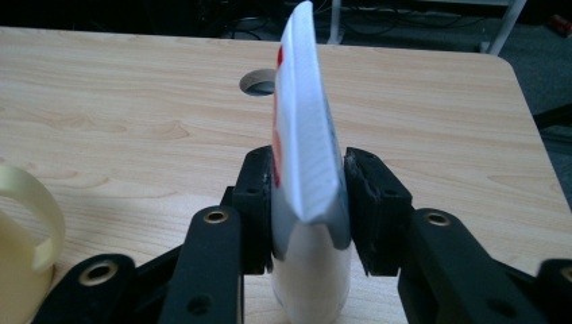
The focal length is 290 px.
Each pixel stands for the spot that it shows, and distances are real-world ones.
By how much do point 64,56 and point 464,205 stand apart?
488mm

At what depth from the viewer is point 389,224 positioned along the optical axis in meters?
0.075

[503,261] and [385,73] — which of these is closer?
[503,261]

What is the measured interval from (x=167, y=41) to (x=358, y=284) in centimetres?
37.7

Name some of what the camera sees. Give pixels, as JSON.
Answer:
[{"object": "tube", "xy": [306, 135]}]

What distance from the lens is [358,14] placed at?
1.730 meters

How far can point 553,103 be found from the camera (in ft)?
3.857

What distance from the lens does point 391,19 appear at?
166.3cm

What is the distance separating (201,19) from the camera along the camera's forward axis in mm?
1517

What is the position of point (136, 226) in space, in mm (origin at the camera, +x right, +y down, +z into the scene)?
(-108, 47, 212)

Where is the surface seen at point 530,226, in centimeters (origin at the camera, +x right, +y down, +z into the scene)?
(15.9, 4.2, 18.9)

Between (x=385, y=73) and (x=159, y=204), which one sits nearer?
(x=159, y=204)

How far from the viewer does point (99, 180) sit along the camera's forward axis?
243 mm

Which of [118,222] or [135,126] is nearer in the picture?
[118,222]

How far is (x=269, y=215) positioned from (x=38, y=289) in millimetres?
187

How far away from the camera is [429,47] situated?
57.29 inches

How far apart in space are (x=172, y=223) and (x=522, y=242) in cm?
23.3

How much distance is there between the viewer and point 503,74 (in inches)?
11.48
